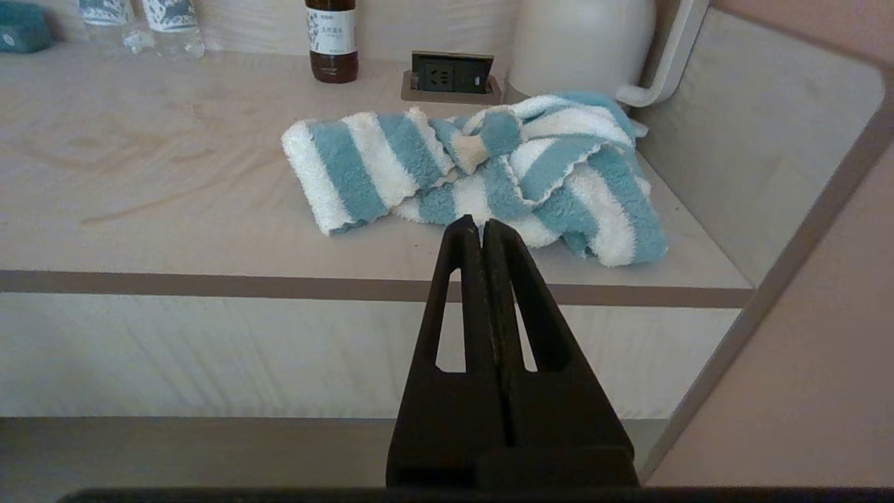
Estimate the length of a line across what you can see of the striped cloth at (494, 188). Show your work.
True span ≈ 27.1 cm
Endpoints: (311, 206), (642, 174)
Span in the image = sqrt((642 - 311)^2 + (206 - 174)^2) = 333 px
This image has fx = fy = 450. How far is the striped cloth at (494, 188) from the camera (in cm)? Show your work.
Depth = focal length * true span / span in the image = 450 * 27.1 / 333 = 36.6 cm
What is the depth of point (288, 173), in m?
0.452
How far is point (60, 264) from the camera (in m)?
0.326
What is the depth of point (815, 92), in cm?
30.6
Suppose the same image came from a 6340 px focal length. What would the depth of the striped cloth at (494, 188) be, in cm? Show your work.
Depth = focal length * true span / span in the image = 6340 * 27.1 / 333 = 516.0 cm
